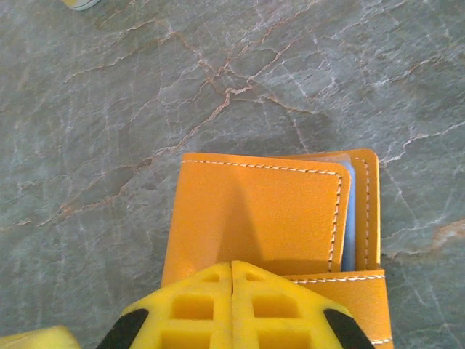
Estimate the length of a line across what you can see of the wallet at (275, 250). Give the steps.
Real size ≈ 7.0 cm
Endpoints: (166, 254), (379, 248)
Size in the image = √((379 − 166)² + (254 − 248)²) = 213 px
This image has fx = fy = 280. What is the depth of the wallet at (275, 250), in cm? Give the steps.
Distance from the camera = focal length × real size ÷ size in the image = 280 × 7.0 ÷ 213 = 9.2 cm
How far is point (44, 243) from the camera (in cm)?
14.9
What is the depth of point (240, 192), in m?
0.094
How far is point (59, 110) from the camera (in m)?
0.170
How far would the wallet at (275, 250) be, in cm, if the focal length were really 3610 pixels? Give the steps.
Distance from the camera = focal length × real size ÷ size in the image = 3610 × 7.0 ÷ 213 = 118.6 cm
